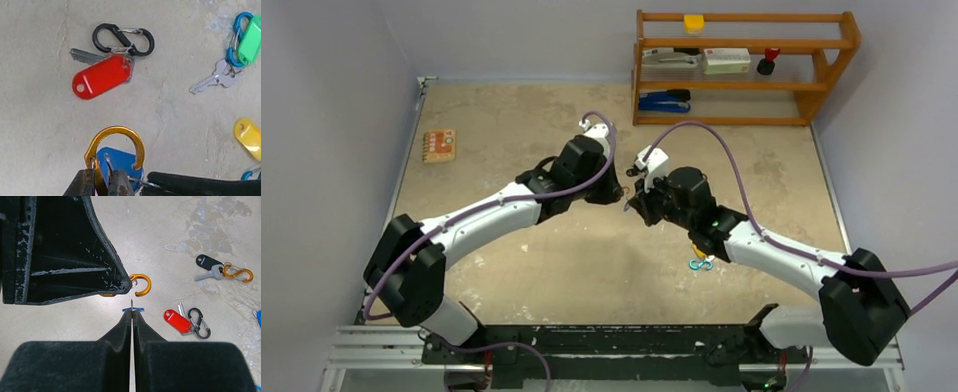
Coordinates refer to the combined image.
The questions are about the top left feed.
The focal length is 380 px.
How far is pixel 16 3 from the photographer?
0.262 m

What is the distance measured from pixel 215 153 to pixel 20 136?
0.568 ft

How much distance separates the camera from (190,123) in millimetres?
327

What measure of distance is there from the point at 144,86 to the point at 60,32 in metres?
0.079

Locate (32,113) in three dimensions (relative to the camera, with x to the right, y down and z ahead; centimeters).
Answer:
(-7.0, 1.1, 26.7)

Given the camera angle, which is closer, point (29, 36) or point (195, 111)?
point (29, 36)

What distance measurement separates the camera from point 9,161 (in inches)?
10.20

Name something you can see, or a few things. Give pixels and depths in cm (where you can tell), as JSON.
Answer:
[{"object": "gold hook-shaped keyring", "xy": [121, 137]}, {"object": "blue key", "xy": [121, 163], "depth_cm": 15.0}]

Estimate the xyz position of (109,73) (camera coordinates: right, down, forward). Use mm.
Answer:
(-16, -18, 288)

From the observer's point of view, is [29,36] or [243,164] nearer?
[29,36]

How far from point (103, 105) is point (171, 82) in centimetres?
6.4

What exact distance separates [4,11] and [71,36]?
50 millimetres

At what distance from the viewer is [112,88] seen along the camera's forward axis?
0.294 m

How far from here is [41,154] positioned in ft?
0.884

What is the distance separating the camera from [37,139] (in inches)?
10.55

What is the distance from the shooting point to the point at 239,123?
1.149ft

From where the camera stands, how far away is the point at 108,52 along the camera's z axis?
0.287 metres

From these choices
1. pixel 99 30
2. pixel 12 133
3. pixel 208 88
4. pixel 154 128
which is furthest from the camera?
pixel 208 88
